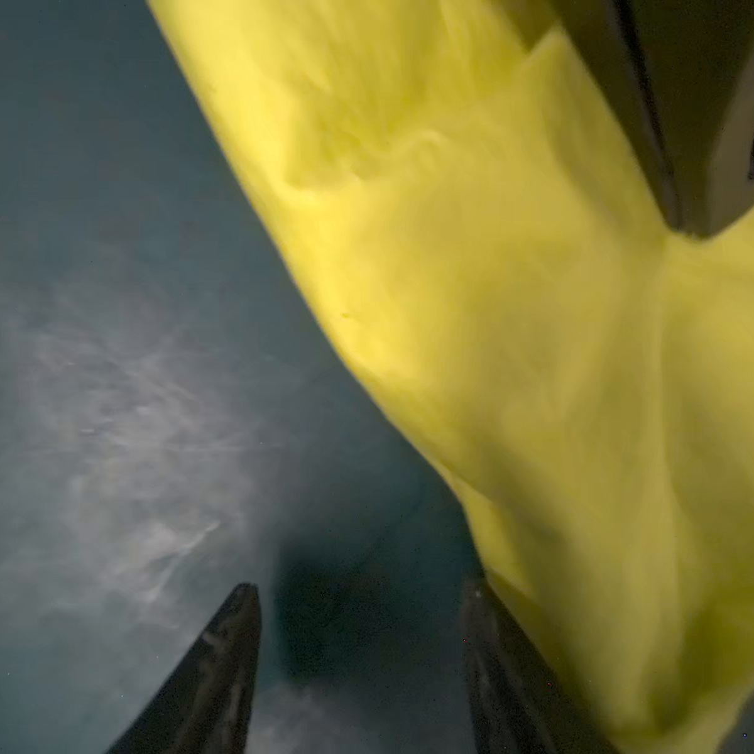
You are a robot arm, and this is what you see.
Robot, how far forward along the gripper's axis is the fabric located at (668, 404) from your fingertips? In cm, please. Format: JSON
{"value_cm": 2.8}

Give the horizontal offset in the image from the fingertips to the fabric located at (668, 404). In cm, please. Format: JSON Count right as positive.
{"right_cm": 7.8}

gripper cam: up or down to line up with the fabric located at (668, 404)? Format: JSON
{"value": "up"}

